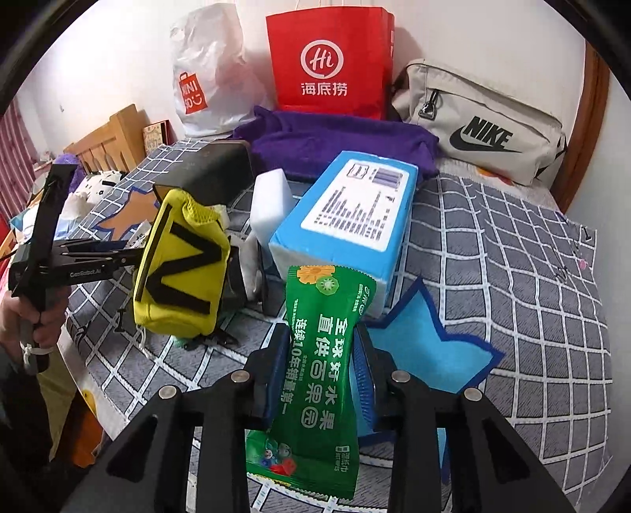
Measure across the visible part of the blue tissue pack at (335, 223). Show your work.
Physical size ~ 8.7 cm
Endpoints: (291, 210), (401, 243)
Size in pixels = sqrt((401 - 291)**2 + (243 - 210)**2) = 115 px
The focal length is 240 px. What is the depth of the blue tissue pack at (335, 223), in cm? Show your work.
Depth = focal length * physical size / size in pixels = 240 * 8.7 / 115 = 18.2 cm
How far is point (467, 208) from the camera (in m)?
0.259
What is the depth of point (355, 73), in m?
0.332
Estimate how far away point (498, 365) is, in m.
0.144
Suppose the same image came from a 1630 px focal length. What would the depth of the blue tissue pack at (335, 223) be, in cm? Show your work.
Depth = focal length * physical size / size in pixels = 1630 * 8.7 / 115 = 123.3 cm
